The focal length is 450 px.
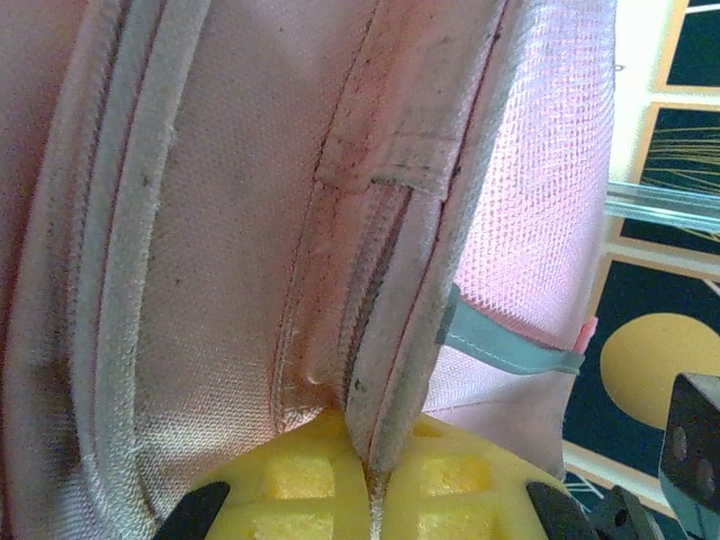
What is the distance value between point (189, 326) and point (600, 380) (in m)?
0.758

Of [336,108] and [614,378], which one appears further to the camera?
[614,378]

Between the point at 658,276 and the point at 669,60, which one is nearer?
the point at 669,60

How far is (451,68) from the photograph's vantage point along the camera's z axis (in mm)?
82

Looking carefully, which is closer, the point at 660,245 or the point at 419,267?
the point at 419,267

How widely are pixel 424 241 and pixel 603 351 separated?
0.753 meters

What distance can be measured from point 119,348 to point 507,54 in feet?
0.300

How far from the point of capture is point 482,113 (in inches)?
3.15

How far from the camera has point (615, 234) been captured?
0.751m

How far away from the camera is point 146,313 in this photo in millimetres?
89

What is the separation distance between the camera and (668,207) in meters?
0.710

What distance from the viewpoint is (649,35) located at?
44.9 cm

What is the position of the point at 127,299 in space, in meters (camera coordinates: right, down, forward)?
(-0.044, 0.005, 0.085)

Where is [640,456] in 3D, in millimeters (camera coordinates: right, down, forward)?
(422, 274, 658)

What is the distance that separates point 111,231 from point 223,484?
0.049m

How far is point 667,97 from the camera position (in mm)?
520

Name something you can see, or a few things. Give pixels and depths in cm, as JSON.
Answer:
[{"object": "student bag", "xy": [225, 225], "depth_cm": 9.7}]

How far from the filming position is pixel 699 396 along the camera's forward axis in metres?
0.125
